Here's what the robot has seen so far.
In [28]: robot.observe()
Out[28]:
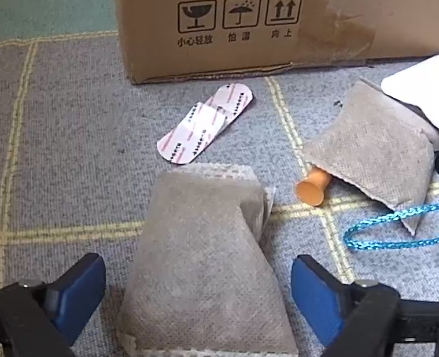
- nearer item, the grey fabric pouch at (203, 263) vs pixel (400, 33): the grey fabric pouch at (203, 263)
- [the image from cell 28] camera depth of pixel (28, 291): 9.3 centimeters
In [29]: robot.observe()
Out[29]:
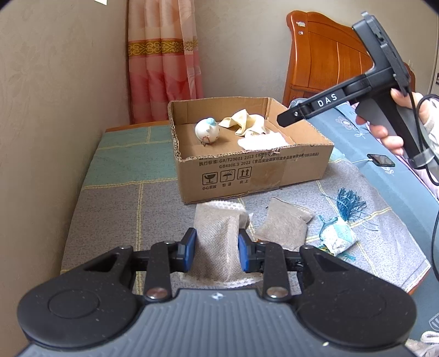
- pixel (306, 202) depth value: 30.7 centimeters
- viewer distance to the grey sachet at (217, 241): 14.3 centimeters
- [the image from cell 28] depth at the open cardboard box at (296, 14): 22.6 centimeters
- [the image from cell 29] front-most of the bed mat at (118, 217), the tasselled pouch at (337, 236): the tasselled pouch
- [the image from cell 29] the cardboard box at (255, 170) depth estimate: 28.2 centimeters
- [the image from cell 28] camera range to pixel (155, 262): 15.8 centimeters
